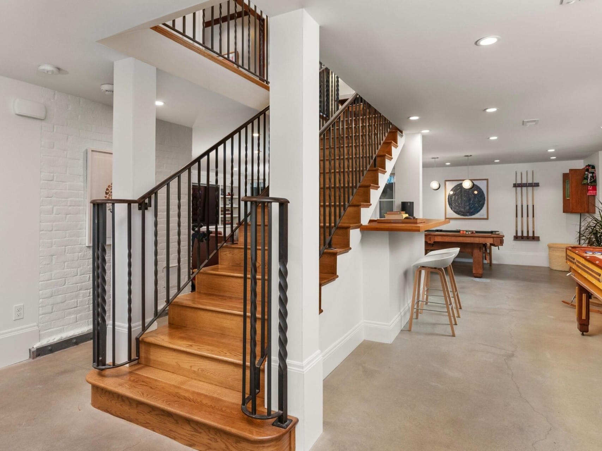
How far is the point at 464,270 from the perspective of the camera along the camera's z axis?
7.62 metres

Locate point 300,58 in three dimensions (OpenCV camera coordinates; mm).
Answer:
(-1, -869, 1849)

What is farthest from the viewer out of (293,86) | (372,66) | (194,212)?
(194,212)

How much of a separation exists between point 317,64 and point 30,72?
2.40m

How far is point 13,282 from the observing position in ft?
9.81

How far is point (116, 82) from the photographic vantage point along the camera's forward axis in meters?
2.63

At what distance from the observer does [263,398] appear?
202 centimetres

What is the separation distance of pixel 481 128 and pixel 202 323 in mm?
4137

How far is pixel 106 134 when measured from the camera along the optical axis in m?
3.66

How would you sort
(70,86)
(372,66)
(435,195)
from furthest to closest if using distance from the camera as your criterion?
(435,195) → (70,86) → (372,66)

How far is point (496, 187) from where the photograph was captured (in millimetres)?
8500

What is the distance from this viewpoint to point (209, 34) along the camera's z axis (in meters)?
5.85

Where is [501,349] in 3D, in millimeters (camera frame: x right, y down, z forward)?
(1831, 1133, 3244)

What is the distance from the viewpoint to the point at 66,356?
10.4ft

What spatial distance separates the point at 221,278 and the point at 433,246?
17.9 feet

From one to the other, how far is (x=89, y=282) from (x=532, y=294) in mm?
5919

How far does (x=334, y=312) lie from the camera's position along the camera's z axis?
2902 mm

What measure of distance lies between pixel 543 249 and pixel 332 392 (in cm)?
768

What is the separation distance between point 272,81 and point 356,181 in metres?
1.86

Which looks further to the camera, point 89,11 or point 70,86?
point 70,86

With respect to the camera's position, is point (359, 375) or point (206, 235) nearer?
point (359, 375)

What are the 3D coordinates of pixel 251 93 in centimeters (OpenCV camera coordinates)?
(-48, -128, 345)
